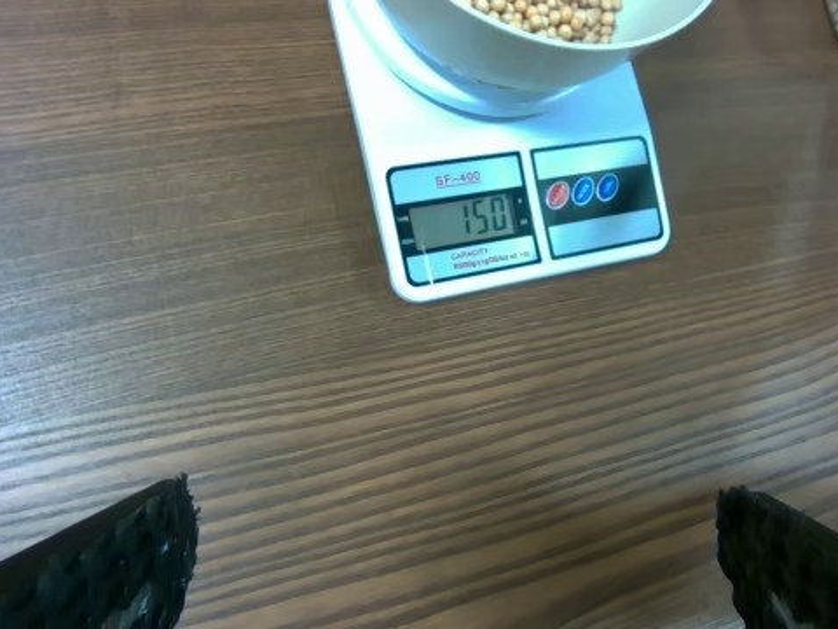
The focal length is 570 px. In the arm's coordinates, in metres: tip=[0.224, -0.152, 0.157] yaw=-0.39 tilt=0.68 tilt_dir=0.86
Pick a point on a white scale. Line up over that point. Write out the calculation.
White scale: pixel (517, 200)
Going straight down, the gripper lands at: (377, 457)
Offset right in the image ≈ 0.061 m
Offset up in the image ≈ 0.122 m
Image right, in the arm's axes = (cos(yaw), sin(yaw)) = (cos(-0.39), sin(-0.39)) = (0.925, -0.380)
Image up, in the arm's axes = (-sin(yaw), cos(yaw)) = (0.380, 0.925)
Move = offset right · image right + offset up · image up = 0.061 · (0.925, -0.380) + 0.122 · (0.380, 0.925) = (0.103, 0.090) m
Target = tip + move = (0.224, -0.152) + (0.103, 0.090) = (0.327, -0.062) m
Length of the move = √(0.103² + 0.090²) = 0.137 m
Lined up to begin with (within 0.02 m)? 0.137 ≥ 0.02, so no
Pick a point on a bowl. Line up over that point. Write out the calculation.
Bowl: pixel (507, 58)
Going straight down, the gripper lands at: (377, 457)
Offset right in the image ≈ 0.035 m
Offset up in the image ≈ 0.149 m
Image right, in the arm's axes = (cos(yaw), sin(yaw)) = (cos(-0.39), sin(-0.39)) = (0.925, -0.380)
Image up, in the arm's axes = (-sin(yaw), cos(yaw)) = (0.380, 0.925)
Move = offset right · image right + offset up · image up = 0.035 · (0.925, -0.380) + 0.149 · (0.380, 0.925) = (0.089, 0.125) m
Target = tip + move = (0.224, -0.152) + (0.089, 0.125) = (0.313, -0.027) m
Length of the move = √(0.089² + 0.125²) = 0.153 m
Lined up to begin with (within 0.02 m)? 0.153 ≥ 0.02, so no
